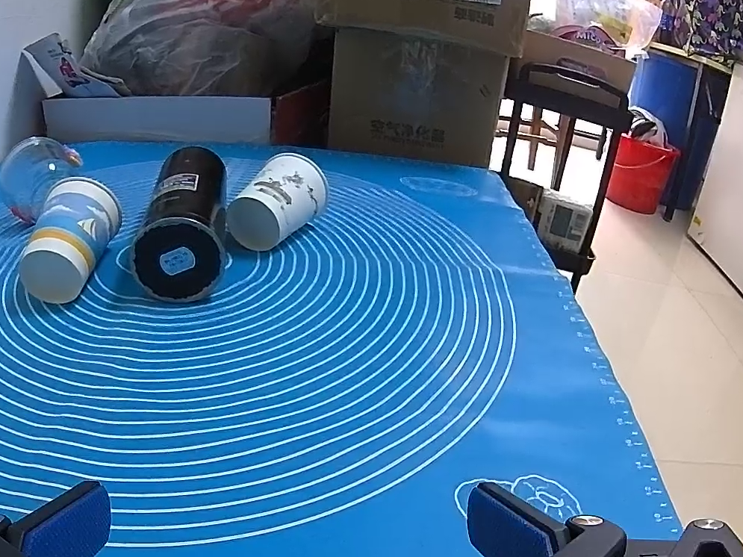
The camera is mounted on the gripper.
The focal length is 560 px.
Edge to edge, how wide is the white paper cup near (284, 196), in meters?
Approximately 0.056 meters.
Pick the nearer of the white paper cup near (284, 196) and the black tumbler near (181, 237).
Going with the black tumbler.
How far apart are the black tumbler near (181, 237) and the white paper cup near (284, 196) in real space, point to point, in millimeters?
Estimated: 113 millimeters.
